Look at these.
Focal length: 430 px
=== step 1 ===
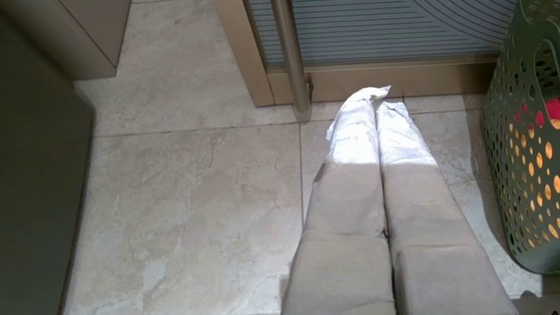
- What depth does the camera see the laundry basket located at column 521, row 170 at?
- 53 centimetres
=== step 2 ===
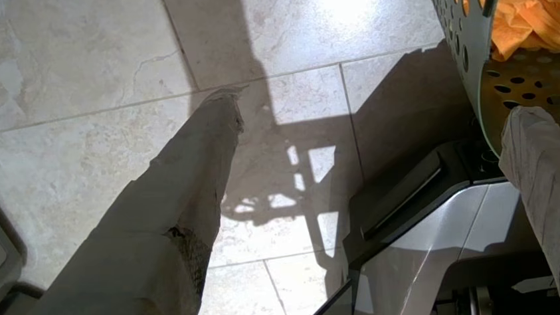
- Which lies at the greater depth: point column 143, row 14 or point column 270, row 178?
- point column 270, row 178
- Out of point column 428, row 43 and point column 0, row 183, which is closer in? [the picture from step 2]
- point column 428, row 43
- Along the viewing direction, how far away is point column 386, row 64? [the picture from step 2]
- 59 centimetres
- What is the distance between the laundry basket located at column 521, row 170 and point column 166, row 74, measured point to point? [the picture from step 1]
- 70 centimetres
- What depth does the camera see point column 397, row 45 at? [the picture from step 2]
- 58 centimetres
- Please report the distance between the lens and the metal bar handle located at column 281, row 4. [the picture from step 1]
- 49 centimetres
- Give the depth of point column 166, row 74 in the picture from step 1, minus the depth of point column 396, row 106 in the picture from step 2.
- 29 centimetres
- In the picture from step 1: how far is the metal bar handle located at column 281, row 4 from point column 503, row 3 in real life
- 33 centimetres
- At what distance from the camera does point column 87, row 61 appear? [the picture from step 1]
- 86 centimetres
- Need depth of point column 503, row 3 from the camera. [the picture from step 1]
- 57 centimetres
